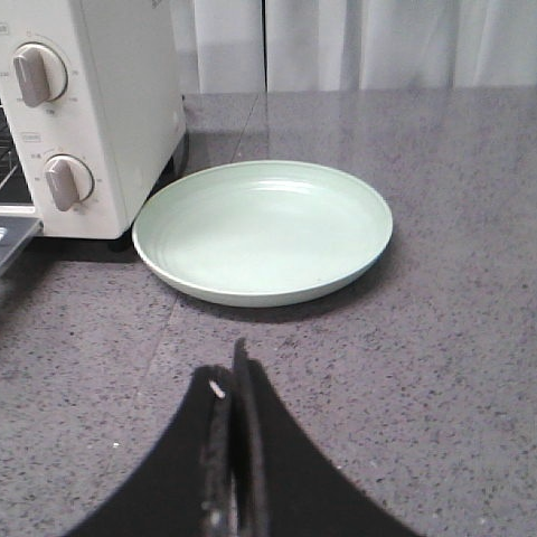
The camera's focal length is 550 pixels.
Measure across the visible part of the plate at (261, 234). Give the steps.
Real size ≈ 18.7 cm
Edges: (133, 233), (391, 233)
Apparent size = 391 - 133 = 258 px
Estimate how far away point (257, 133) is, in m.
0.632
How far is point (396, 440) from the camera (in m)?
0.282
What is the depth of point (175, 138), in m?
0.528
